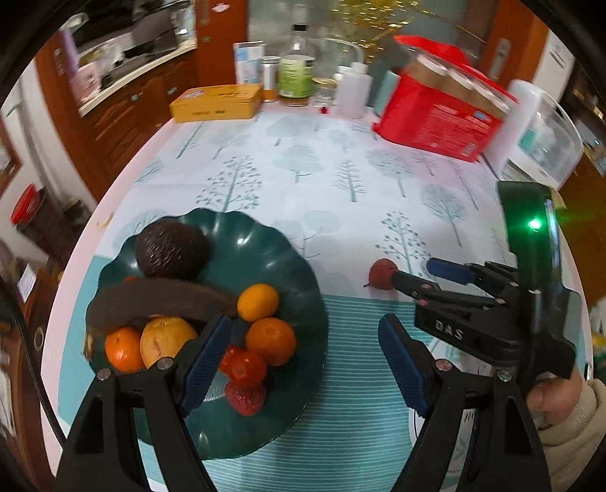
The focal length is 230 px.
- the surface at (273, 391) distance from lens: 6 in.
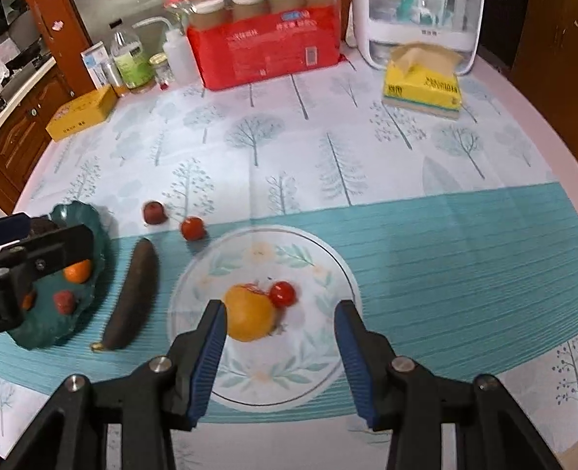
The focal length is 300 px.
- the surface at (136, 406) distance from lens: 2 in.
